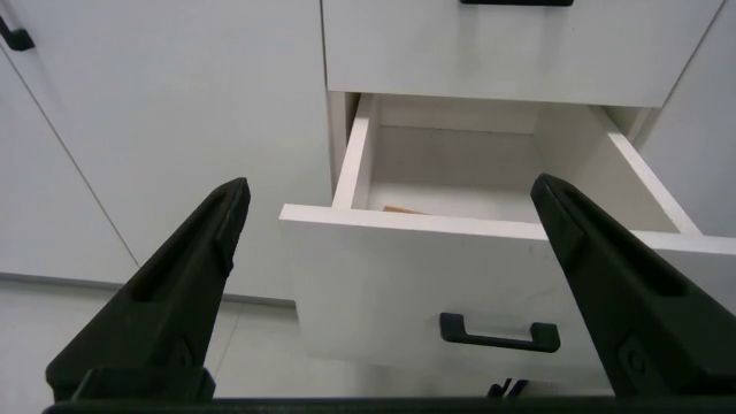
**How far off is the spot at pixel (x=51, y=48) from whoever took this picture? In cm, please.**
42.4 cm.

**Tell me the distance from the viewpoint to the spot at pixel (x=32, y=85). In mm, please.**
457 mm.

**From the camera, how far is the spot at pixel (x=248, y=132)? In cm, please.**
46.9 cm.

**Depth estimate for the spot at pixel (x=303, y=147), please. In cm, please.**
47.5 cm.

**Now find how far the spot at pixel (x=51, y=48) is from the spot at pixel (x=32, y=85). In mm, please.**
67 mm.

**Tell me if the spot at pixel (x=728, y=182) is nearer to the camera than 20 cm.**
No.

